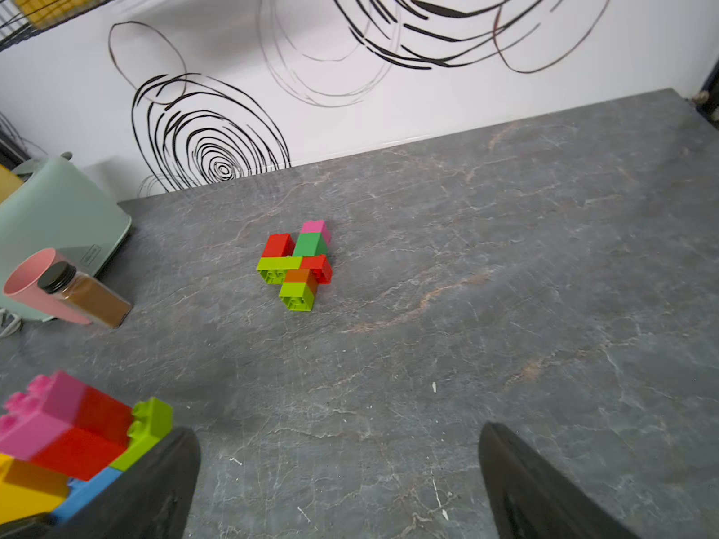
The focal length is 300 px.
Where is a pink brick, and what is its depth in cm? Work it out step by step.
Position in the image: (43, 410)
Endpoints: (20, 392), (55, 439)
Span in the image = √((55 − 20)² + (439 − 392)²) = 59 px
Real span ≈ 3.3 cm
Distance from the camera = focal length × real span / span in the image = 300 × 3.3 / 59 = 16.8 cm
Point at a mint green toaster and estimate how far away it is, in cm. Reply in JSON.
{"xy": [61, 214], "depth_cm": 48.9}
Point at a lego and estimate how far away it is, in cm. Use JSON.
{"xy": [13, 491], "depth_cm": 17.9}
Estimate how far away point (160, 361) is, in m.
0.401
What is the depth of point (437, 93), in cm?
45.6
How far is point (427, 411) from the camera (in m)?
0.275
